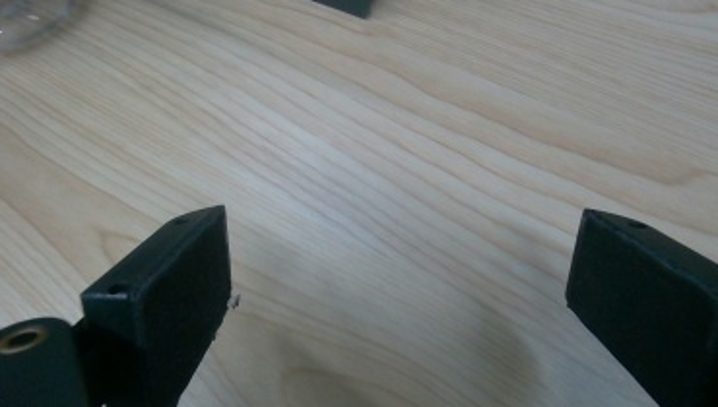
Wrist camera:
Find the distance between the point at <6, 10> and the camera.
0.190m
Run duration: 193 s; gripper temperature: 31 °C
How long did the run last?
193 s
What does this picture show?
It shows a robot gripper's two open black jaws above a light wood-grain surface, with bits of other objects just visible at the top.
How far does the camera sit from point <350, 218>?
0.136m
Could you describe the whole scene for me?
A pale wooden surface with flowing grain fills most of the view, with two black gripper jaws reaching in from the lower left and lower right. Part of a clear, shiny object shows at the top left corner, and the corner of something dark pokes in at the top edge. The space between the jaws is empty.
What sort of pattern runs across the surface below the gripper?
Wavy wood grain
